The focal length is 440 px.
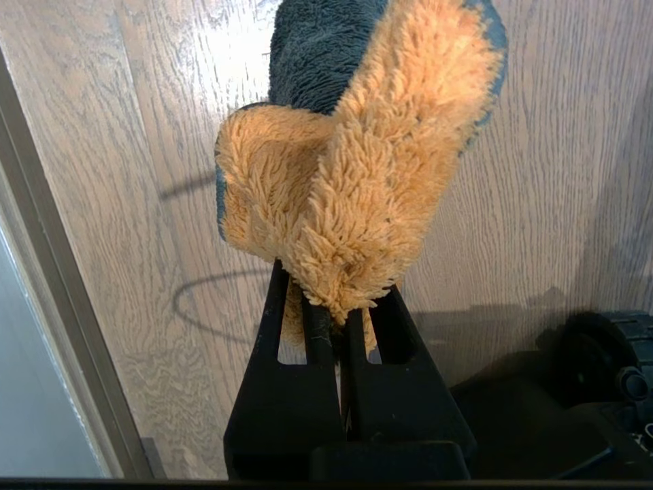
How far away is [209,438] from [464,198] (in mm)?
493

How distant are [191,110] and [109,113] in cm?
8.6

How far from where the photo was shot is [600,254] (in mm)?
558

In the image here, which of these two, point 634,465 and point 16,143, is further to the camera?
point 16,143

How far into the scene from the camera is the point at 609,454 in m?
0.356

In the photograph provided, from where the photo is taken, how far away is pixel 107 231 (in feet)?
1.648

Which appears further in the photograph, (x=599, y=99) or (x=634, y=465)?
(x=599, y=99)

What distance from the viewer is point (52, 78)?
0.429 meters

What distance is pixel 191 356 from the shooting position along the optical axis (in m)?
0.586

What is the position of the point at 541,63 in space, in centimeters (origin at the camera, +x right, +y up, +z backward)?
(21.1, 17.9, -46.2)

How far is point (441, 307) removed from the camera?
0.577 m

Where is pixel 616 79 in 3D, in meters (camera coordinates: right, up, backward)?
(0.289, 0.165, -0.475)

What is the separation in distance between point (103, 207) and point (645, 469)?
546 millimetres

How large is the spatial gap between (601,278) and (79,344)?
0.639 meters

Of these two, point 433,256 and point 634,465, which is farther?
point 433,256

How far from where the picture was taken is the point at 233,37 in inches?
16.97

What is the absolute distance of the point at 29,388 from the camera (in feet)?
1.463
